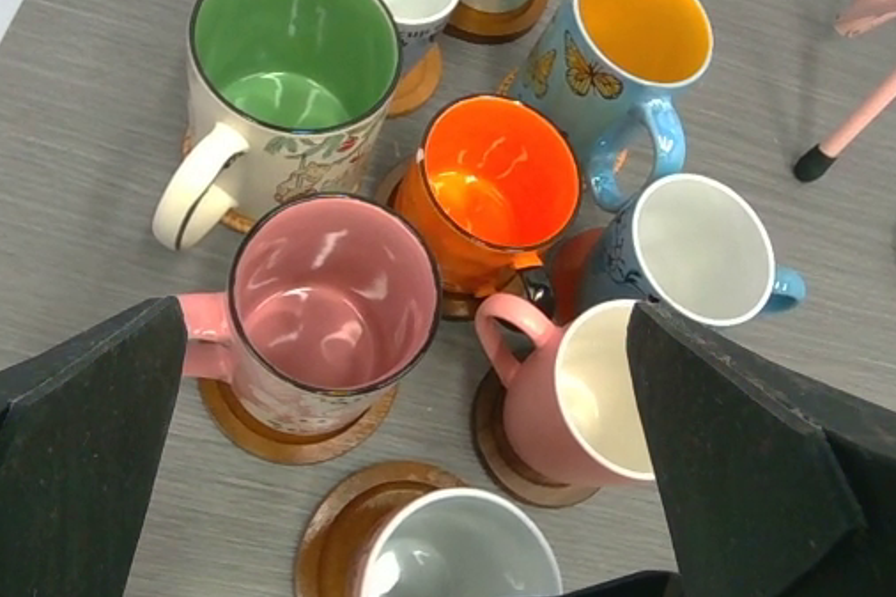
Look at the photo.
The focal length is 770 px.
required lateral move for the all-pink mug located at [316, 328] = left
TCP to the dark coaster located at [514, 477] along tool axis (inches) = 3.2
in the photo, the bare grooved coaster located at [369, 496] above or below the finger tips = below
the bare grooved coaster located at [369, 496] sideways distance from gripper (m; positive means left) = +0.022
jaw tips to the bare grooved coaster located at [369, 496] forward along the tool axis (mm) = 63
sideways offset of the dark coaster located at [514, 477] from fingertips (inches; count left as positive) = -2.2
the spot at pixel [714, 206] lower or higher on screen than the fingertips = higher
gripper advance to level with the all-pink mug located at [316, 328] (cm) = 14.1
